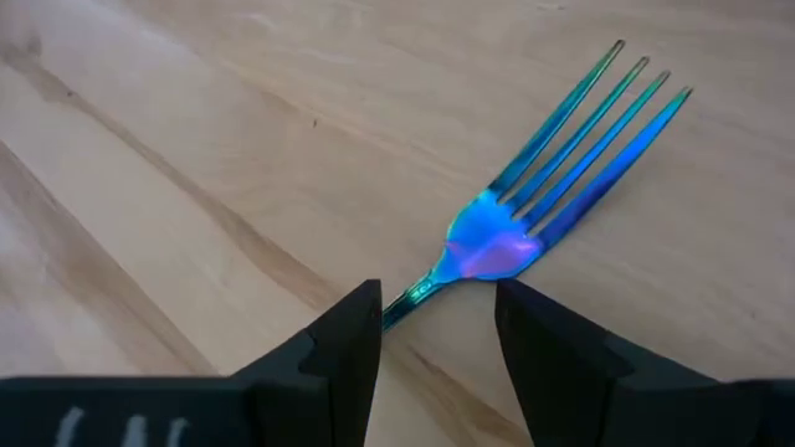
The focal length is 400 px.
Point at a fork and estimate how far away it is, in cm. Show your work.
Position in the image: (490, 252)
Edge pixels: (499, 174), (564, 234)
Size in the image = sqrt((564 - 499)**2 + (234 - 174)**2) = 88 px
True size ~ 2.4 cm
Depth = focal length * true size / size in the image = 400 * 2.4 / 88 = 10.9 cm
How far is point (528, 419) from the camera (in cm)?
8.6
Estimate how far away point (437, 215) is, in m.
0.12
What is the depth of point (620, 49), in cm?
11.1
